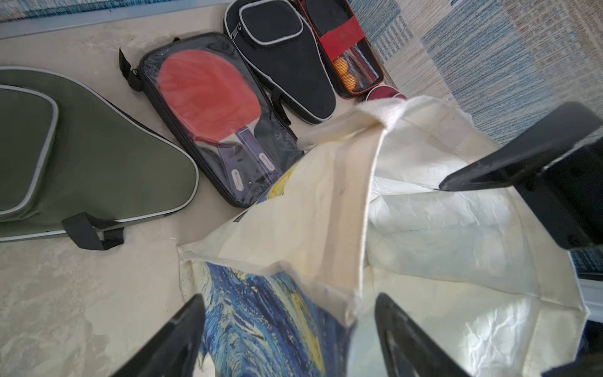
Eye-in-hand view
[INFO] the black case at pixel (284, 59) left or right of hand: left
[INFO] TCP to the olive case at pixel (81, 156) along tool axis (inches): 7
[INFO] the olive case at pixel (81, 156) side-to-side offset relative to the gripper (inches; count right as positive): -10
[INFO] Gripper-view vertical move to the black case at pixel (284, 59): up
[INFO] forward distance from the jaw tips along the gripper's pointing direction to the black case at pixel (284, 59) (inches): 17
